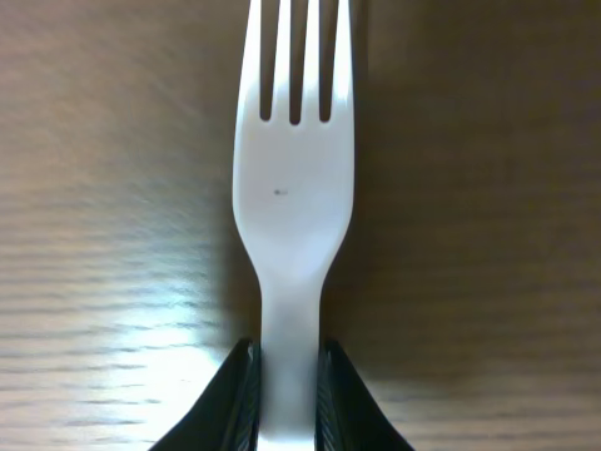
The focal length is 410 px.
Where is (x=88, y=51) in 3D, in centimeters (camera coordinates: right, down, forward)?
(-4.9, -4.0, 9.1)

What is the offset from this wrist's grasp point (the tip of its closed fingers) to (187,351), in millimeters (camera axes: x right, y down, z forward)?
(-25, -2, 8)

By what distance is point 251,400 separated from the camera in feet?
0.26

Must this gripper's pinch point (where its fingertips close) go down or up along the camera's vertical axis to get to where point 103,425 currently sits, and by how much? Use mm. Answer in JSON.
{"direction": "down", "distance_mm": 20}

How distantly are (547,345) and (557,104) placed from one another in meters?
0.06

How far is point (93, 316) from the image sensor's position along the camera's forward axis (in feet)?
0.34

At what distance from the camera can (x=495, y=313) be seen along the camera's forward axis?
0.10 m

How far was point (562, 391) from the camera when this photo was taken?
10.1cm

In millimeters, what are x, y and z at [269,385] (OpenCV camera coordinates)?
(-7, 36, 90)

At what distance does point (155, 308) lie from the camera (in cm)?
10.1

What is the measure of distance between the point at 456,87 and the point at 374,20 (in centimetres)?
2.3

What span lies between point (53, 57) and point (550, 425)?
0.15 meters

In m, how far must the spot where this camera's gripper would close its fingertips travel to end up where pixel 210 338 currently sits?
0.02

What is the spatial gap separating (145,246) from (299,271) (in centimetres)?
3.9

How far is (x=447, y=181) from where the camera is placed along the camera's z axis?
0.304ft

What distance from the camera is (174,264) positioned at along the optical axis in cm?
9.9

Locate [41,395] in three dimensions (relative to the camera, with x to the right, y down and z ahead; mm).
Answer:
(-71, 47, 108)

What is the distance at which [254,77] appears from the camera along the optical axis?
3.43 inches

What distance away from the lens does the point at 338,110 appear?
0.286 ft

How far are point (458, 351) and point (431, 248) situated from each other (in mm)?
27

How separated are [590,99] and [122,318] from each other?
12.0 centimetres

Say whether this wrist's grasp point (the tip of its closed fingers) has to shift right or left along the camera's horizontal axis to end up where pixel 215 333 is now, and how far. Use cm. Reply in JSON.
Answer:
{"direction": "left", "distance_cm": 1.7}
